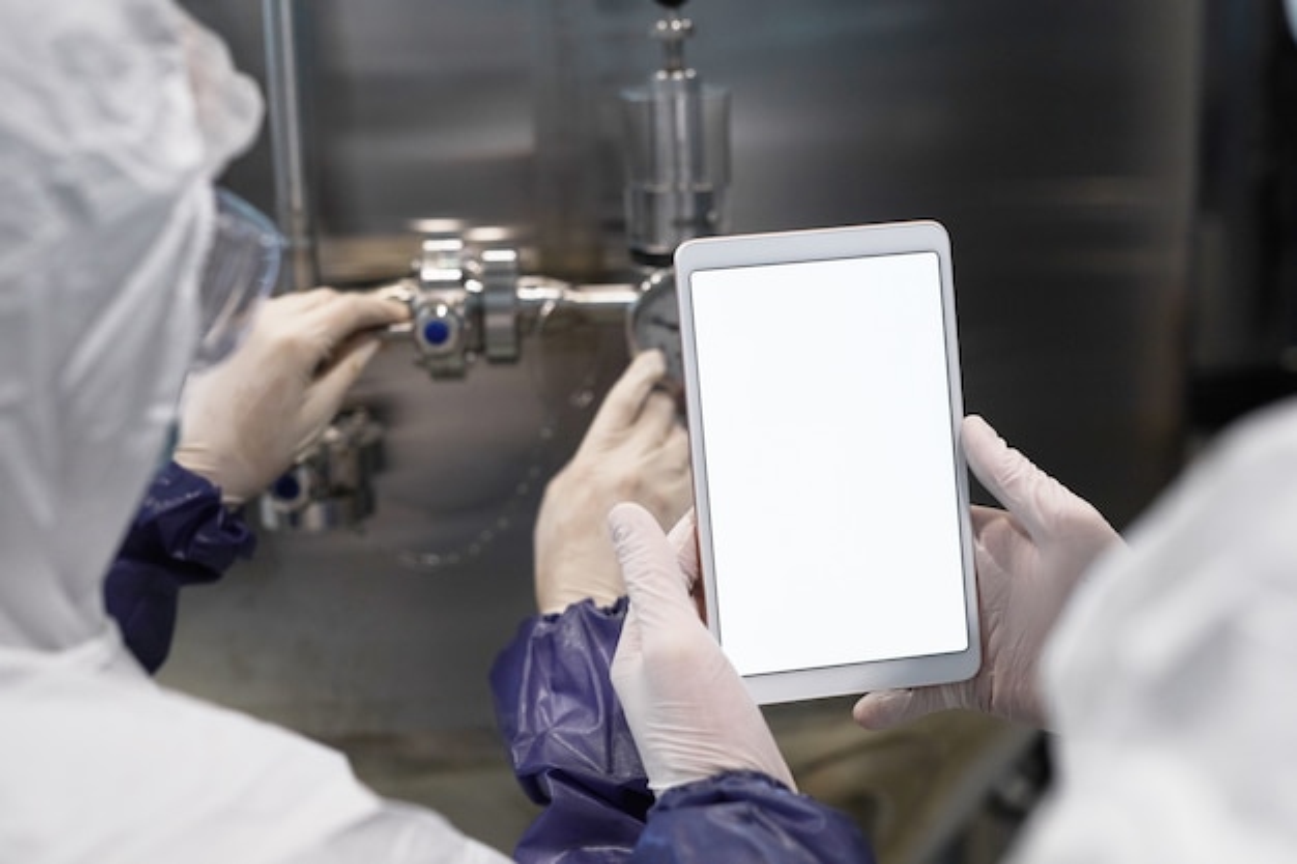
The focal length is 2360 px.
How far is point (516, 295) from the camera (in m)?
1.254
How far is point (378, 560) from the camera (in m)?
1.360
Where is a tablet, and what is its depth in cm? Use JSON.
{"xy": [829, 458], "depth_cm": 107.1}
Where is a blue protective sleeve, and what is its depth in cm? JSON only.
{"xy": [170, 558], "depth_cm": 122.3}
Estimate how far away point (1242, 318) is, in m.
1.433
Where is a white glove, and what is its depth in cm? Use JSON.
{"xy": [1007, 587], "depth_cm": 110.3}
